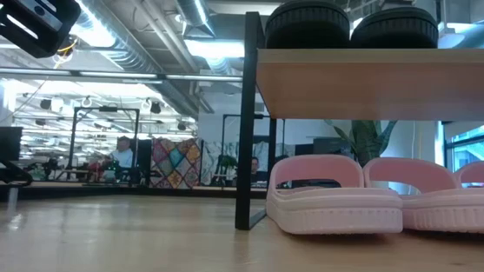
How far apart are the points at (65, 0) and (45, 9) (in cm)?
2.6
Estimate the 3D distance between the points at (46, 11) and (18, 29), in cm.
3.0
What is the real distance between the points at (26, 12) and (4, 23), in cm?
2.9
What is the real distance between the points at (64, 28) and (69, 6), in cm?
2.5
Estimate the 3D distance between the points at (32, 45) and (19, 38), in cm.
0.7
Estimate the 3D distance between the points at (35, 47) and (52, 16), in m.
0.03
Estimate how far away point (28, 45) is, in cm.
20.0
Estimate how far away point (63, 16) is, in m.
0.22
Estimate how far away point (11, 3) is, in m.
0.20
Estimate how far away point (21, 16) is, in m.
0.21
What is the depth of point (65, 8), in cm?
22.8
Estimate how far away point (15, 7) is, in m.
0.20
